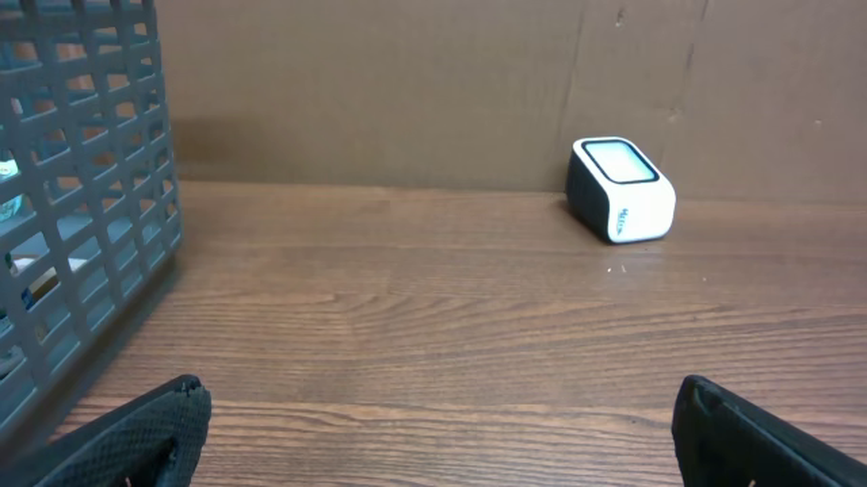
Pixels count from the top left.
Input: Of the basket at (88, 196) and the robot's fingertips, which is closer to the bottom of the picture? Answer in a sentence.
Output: The robot's fingertips are nearer the bottom of the picture than the basket at (88, 196).
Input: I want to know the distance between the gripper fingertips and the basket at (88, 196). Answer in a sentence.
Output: The basket at (88, 196) sits 0.294 m from the gripper's fingertips.
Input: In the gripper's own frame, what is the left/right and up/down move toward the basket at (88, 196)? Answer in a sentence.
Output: In gripper coordinates, pointing the fingers straight at the basket at (88, 196) calls for a shift of 0.221 m left and 0.023 m down.
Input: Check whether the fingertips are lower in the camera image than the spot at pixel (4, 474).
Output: No.
